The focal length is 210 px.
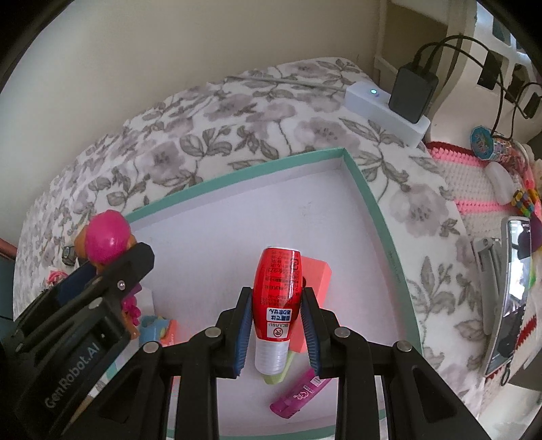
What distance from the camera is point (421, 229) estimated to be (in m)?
0.17

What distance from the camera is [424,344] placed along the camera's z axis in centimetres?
13.3

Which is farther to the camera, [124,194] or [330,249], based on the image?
[124,194]

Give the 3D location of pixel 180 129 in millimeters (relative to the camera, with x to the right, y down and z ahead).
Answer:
(-143, -166, 262)

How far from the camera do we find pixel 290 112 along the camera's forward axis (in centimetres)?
23.8

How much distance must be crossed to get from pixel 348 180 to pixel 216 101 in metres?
0.25

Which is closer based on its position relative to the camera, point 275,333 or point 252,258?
point 275,333

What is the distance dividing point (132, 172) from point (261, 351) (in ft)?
0.97

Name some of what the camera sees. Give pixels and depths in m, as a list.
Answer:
- red bottle (278, 298): 0.105 m
- pink pen (298, 394): 0.127 m

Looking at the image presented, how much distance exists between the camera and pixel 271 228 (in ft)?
0.61

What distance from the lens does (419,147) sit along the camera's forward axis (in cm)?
19.9

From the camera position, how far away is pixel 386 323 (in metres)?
0.15

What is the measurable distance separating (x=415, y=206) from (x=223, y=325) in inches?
7.97

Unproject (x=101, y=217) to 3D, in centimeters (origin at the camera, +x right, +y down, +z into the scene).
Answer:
(-10.5, -1.3, 9.4)

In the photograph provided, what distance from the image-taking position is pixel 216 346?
7.1 cm

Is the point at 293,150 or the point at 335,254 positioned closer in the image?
the point at 335,254

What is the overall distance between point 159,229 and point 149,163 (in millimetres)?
115

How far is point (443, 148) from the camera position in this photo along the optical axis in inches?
7.81
